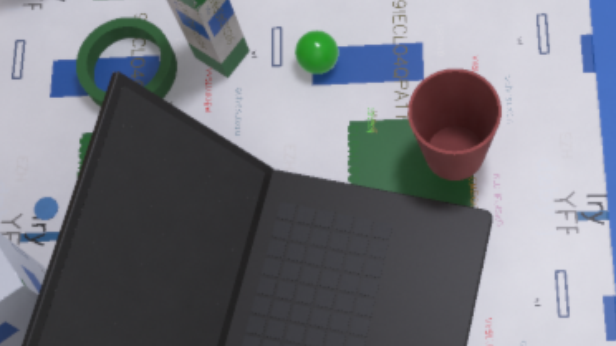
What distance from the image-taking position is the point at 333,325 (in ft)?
3.247

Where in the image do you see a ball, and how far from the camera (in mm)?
(317, 52), 1062 mm

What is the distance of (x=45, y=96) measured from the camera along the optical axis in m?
1.130

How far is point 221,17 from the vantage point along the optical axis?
3.369 ft

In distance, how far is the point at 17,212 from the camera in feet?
3.568

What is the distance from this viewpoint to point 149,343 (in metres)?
0.932

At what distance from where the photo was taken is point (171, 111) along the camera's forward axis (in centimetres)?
96.1

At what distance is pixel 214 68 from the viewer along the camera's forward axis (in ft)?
3.648

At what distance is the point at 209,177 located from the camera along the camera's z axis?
0.991m
